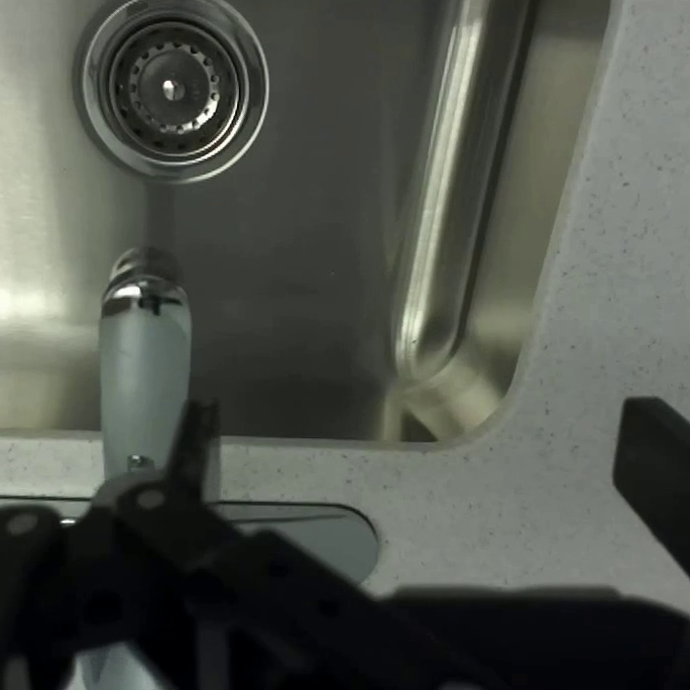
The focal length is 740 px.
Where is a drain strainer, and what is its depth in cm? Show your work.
Location: (173, 73)
Edge pixels: (81, 84), (266, 84)
Apparent size = 266 − 81 = 185 px
Real size ≈ 11.7 cm
Depth = focal length × real size ÷ apparent size = 740 × 11.7 ÷ 185 = 46.8 cm
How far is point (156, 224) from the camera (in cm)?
49.7
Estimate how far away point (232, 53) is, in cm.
46.7
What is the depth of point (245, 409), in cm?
45.1
